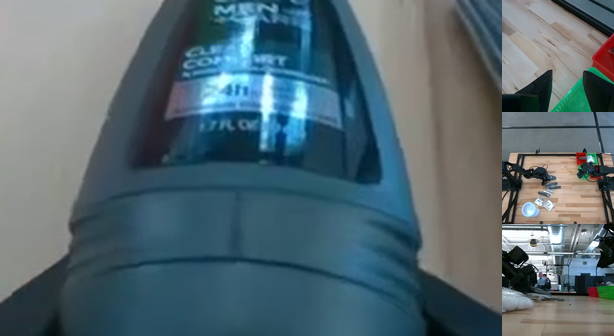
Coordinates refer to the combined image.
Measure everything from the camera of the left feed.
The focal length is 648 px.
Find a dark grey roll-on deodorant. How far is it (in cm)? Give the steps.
Location: (244, 196)
Edges: (70, 232), (417, 232)
Apparent size = 417 - 70 = 347 px
Physical size: about 4.2 cm
Distance = focal length * physical size / apparent size = 648 * 4.2 / 347 = 7.8 cm
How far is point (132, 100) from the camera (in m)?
0.089
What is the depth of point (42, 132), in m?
0.123
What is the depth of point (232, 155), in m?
0.076
